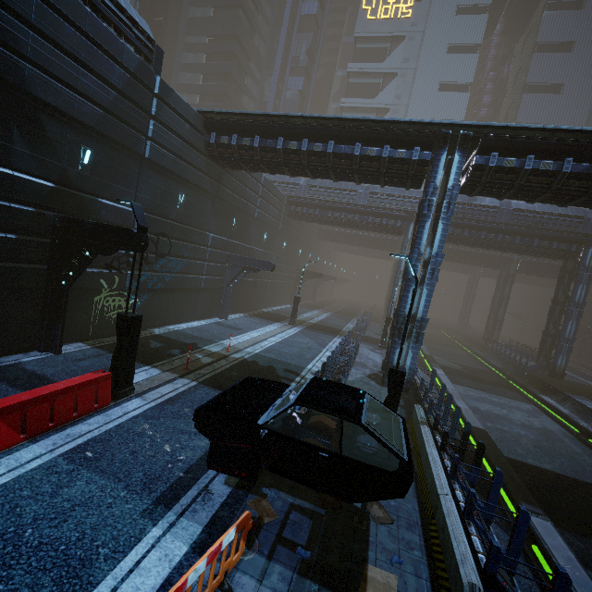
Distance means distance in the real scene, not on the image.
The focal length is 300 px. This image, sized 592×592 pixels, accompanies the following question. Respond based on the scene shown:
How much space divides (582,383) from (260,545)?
3239 cm

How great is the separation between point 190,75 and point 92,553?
54.6 metres

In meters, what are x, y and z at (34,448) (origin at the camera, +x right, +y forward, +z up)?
(-5.45, 6.17, -3.17)

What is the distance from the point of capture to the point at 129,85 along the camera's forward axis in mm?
11891

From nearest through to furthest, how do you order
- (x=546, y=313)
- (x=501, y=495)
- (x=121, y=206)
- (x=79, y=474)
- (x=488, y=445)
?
(x=79, y=474)
(x=501, y=495)
(x=488, y=445)
(x=121, y=206)
(x=546, y=313)

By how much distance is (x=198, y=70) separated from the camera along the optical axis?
42.8 meters

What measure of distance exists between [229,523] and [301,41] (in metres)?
65.0

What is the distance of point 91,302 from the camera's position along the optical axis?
41.1 ft

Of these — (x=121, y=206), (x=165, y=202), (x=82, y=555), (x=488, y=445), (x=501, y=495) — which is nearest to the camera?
(x=82, y=555)

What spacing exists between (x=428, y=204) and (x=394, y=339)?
6.41 m

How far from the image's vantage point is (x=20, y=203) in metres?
9.49

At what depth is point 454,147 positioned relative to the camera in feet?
47.9

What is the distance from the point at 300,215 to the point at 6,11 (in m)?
24.4

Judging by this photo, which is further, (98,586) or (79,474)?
(79,474)

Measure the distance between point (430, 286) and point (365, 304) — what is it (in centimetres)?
5611

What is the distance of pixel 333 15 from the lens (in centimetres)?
6788

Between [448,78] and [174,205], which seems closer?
[174,205]

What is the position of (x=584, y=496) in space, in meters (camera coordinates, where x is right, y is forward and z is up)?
(10.09, 10.37, -7.01)

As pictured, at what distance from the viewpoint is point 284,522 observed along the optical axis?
5.57 m

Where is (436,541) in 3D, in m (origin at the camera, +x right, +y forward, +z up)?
(2.58, 5.46, -4.53)

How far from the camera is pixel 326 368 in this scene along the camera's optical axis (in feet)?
43.0

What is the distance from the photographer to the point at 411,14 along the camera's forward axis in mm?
50094

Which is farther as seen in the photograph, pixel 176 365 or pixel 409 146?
pixel 409 146
